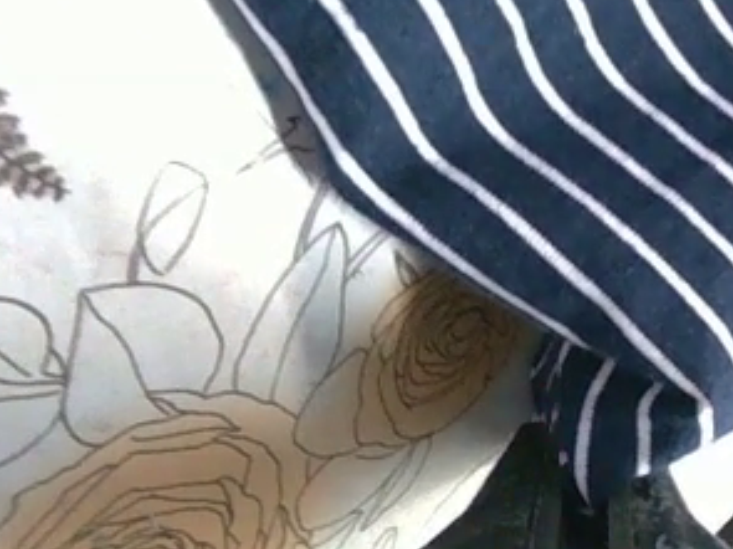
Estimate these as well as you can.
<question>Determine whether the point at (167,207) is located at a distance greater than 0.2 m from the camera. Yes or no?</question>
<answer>no</answer>
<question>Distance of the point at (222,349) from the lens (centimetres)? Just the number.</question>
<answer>10.6</answer>
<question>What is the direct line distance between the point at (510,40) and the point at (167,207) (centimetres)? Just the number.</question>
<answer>3.8</answer>
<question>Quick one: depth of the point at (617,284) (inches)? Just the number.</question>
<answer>4.5</answer>
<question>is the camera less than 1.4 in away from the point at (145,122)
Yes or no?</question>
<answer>no</answer>
